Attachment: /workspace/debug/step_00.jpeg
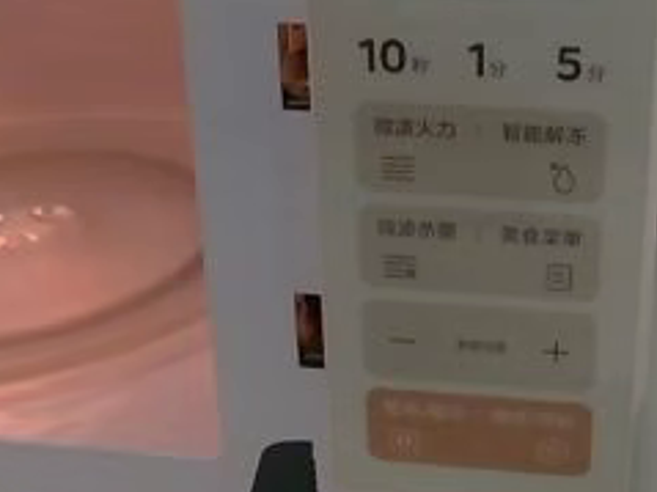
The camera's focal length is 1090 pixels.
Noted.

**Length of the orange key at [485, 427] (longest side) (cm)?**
5.7 cm

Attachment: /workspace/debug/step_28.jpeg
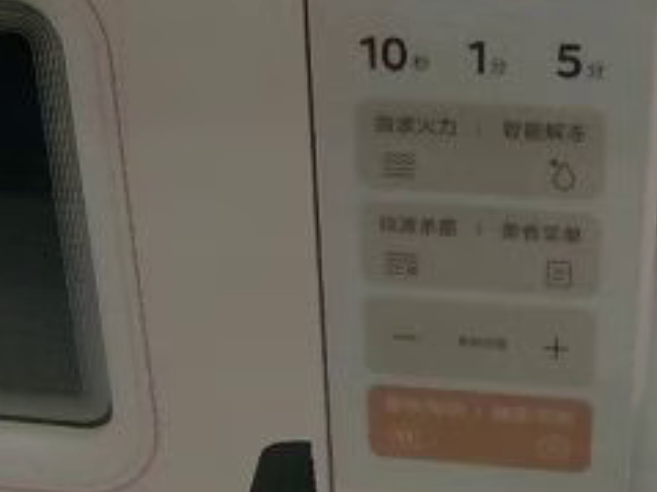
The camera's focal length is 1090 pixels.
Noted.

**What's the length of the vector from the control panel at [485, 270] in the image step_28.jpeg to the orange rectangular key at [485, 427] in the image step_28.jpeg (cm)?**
4.5 cm

